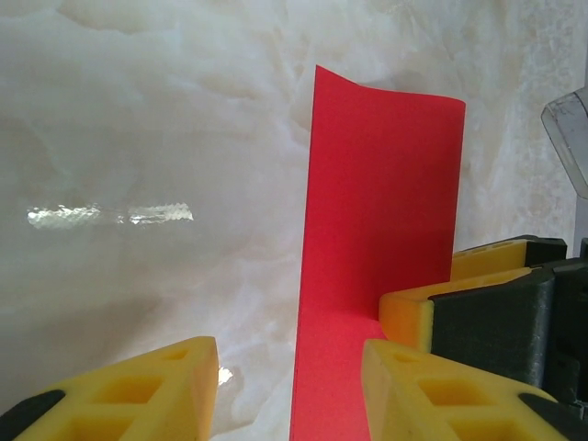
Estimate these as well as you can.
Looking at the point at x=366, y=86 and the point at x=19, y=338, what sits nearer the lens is the point at x=19, y=338.
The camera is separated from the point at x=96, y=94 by 8.9 cm.
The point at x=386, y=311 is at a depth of 14.1 cm.
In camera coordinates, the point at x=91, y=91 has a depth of 8.8 cm.
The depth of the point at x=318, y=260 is 14.7 cm.
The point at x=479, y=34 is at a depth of 24.1 cm.
